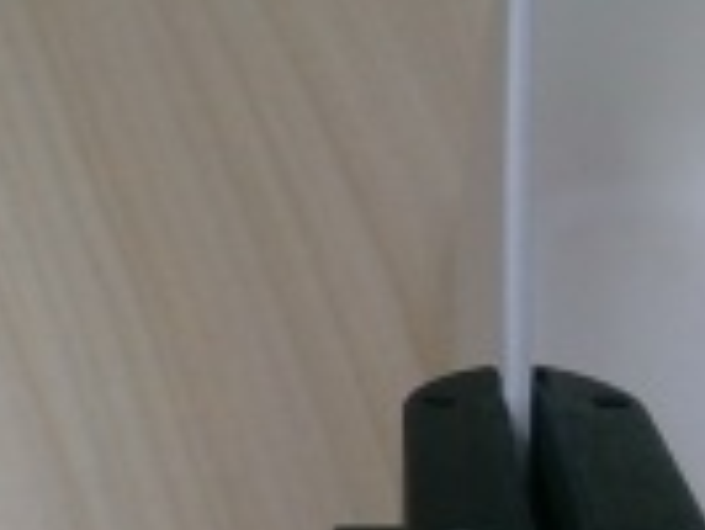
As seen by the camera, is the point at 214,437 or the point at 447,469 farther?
the point at 214,437

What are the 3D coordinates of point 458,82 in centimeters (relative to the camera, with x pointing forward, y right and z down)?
(27.5, 2.5, -4.2)

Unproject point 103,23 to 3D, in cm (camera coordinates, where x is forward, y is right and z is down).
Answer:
(28.0, -5.8, -5.6)

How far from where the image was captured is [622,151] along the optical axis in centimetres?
25.7

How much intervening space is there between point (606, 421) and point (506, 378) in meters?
0.014

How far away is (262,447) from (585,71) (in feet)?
0.340

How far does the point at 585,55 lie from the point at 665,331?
6.2cm

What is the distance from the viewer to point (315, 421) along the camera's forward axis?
246mm

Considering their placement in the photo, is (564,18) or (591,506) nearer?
(591,506)

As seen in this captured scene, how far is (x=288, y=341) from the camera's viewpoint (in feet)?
0.828

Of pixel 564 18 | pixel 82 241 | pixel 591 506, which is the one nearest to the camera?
pixel 591 506

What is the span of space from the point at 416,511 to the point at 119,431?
0.175 metres

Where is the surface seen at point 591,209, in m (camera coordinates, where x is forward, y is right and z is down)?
(0.260, 0.054, -0.012)

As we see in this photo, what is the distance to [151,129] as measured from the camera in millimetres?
270

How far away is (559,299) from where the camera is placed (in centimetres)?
25.4

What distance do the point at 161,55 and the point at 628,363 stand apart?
0.129 meters

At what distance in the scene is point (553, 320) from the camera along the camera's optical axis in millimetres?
252

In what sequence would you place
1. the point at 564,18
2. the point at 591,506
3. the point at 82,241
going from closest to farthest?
the point at 591,506
the point at 564,18
the point at 82,241

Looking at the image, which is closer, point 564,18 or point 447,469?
point 447,469

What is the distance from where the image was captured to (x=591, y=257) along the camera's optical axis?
0.257 meters

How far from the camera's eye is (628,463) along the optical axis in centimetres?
8.6

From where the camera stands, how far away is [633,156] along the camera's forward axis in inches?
10.16

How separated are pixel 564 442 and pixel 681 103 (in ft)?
0.584
